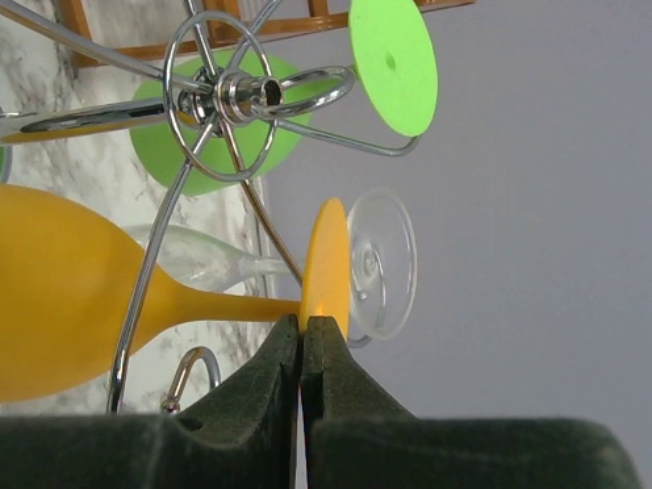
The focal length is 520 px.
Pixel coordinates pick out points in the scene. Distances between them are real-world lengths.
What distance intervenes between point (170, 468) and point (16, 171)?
1.535 ft

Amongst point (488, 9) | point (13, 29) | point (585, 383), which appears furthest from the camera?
point (585, 383)

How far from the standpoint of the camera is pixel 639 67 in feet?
1.442

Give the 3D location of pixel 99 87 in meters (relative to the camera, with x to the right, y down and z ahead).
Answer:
(-0.210, -0.145, 0.482)

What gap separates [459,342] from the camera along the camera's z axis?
598mm

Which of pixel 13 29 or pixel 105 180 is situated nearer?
pixel 13 29

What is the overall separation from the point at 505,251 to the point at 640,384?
0.183 m

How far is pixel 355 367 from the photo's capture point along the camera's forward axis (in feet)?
0.335

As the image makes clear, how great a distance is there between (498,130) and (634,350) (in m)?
0.252

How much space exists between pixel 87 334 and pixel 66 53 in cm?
38.5

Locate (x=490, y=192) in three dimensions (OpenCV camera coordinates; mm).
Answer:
(170, -54, 535)

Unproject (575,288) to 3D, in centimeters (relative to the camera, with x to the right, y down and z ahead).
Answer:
(24.9, 4.4, 51.2)

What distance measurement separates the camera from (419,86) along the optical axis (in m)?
0.260

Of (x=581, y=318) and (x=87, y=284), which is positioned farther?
(x=581, y=318)

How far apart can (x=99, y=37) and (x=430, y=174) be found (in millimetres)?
352

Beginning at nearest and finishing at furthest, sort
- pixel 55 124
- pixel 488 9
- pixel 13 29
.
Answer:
pixel 55 124 < pixel 13 29 < pixel 488 9

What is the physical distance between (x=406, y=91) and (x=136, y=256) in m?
0.149

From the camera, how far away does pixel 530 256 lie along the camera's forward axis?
1.735 ft

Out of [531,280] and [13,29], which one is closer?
[13,29]

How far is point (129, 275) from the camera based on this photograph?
0.167m

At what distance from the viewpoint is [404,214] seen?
588 millimetres

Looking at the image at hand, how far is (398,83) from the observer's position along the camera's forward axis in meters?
0.245

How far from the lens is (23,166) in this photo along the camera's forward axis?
43.0 centimetres
